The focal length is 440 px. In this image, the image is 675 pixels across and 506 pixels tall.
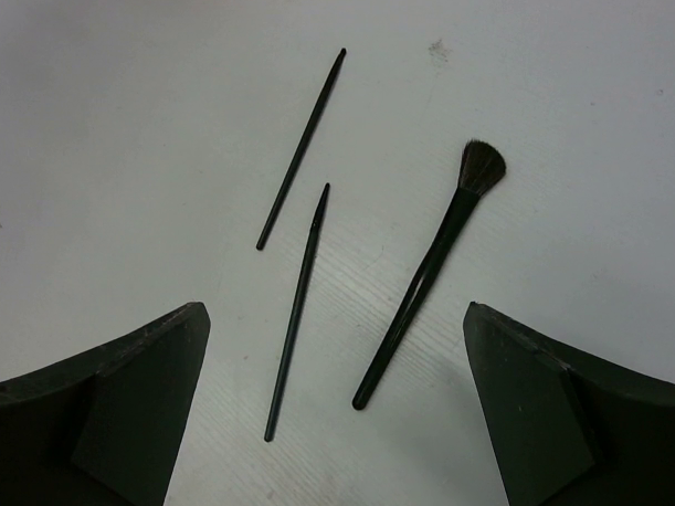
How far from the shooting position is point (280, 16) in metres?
0.340

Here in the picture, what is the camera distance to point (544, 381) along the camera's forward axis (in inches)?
3.54

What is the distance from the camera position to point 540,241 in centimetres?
25.1

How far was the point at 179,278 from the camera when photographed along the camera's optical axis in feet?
0.936

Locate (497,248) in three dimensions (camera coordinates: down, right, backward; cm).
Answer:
(-0.3, 9.3, -25.4)

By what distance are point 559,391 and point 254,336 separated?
205 millimetres

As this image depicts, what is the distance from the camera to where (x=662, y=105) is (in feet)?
0.861

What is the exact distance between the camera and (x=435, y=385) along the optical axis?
23.7 cm

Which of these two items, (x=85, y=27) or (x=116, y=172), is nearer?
(x=116, y=172)

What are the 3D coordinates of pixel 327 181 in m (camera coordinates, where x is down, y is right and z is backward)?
(-0.047, -0.007, -0.287)

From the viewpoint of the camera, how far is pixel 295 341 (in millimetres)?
258

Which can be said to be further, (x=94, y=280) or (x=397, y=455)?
(x=94, y=280)

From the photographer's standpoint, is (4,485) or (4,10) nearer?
(4,485)

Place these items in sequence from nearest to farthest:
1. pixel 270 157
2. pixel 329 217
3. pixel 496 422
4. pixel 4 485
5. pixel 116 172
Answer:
pixel 4 485 < pixel 496 422 < pixel 329 217 < pixel 270 157 < pixel 116 172

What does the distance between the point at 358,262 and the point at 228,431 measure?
0.124 metres

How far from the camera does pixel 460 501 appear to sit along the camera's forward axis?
0.717 ft

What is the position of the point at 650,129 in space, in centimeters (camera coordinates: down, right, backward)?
(-7.4, 18.7, -25.9)

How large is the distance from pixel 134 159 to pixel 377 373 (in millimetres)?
236

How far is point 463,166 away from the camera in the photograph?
0.874ft

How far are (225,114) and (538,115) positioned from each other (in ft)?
0.706

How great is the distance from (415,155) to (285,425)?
7.22 inches

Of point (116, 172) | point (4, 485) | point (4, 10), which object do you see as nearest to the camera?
point (4, 485)

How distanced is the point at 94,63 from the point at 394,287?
0.318 metres
